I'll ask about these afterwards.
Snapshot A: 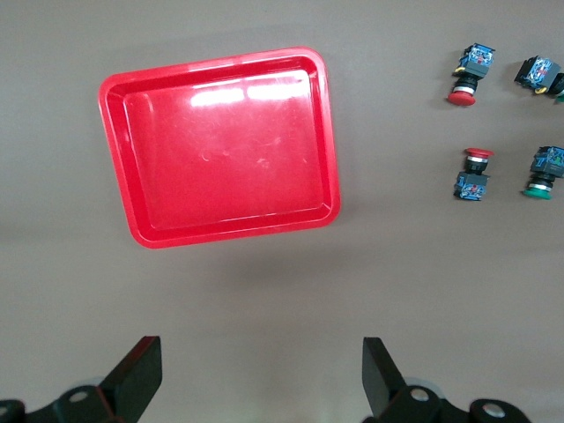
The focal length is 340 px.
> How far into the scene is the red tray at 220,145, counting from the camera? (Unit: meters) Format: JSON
{"result_m": 0.526}
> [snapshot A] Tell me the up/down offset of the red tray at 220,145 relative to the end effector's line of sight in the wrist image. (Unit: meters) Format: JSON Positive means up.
{"up_m": 0.137}
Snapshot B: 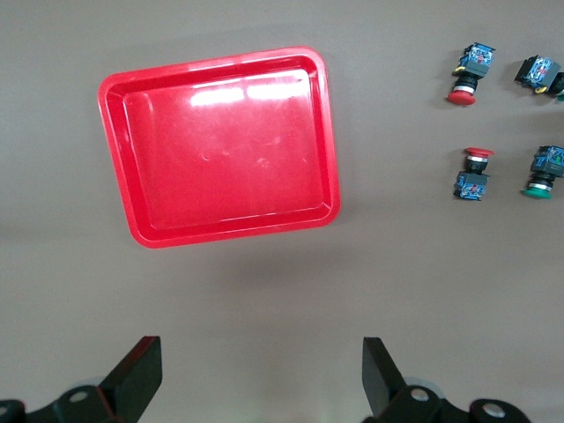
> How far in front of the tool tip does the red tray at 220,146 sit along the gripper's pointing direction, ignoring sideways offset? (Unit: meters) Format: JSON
{"result_m": 0.374}
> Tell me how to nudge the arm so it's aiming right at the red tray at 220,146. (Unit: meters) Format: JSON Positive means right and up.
{"right_m": -0.089, "up_m": 0.136}
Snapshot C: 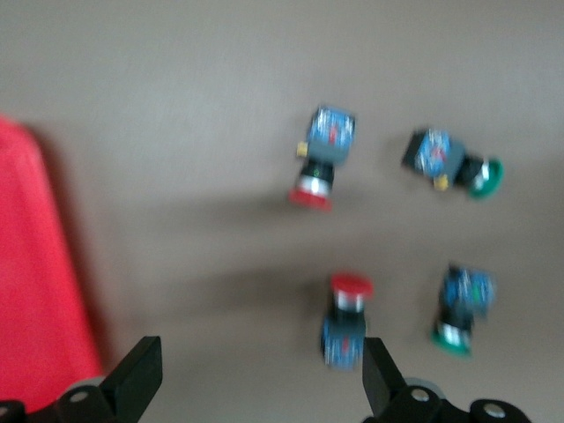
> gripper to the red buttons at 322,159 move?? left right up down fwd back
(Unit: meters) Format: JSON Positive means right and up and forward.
{"right_m": 0.040, "up_m": 0.097, "forward_m": 0.116}
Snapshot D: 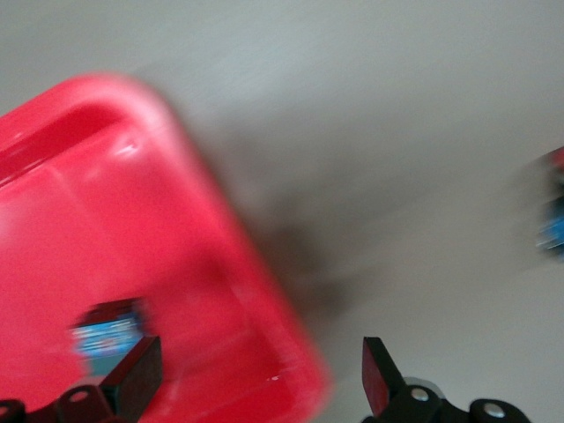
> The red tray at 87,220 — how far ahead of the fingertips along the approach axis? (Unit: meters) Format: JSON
{"result_m": 0.055}
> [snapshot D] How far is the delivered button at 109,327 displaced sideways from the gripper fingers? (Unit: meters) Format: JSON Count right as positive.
{"right_m": -0.102}
